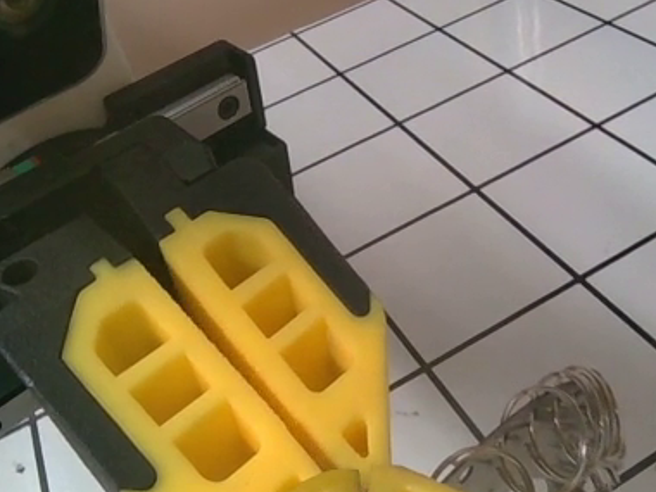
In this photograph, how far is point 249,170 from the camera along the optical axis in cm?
13.4

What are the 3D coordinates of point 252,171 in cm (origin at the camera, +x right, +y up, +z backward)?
(-1.4, 1.4, -13.4)

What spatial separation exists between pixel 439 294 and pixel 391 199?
9.3 cm

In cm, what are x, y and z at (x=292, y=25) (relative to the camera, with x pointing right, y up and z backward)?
(-3.4, 21.8, -67.6)

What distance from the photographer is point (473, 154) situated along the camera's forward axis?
46.7cm

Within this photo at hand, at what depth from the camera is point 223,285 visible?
12.0 cm

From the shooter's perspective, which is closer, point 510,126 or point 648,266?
point 648,266

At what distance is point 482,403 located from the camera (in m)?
0.331

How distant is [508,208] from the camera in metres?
0.422

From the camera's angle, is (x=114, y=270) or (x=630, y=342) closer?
(x=114, y=270)

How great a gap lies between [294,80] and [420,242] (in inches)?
9.56

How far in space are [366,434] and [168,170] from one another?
6.2 cm

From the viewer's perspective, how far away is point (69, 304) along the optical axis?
116mm

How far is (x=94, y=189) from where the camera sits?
13.3cm

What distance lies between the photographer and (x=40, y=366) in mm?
109

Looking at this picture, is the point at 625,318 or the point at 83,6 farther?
the point at 625,318

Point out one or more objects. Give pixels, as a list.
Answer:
- keyring (549, 442)

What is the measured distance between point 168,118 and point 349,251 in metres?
0.281
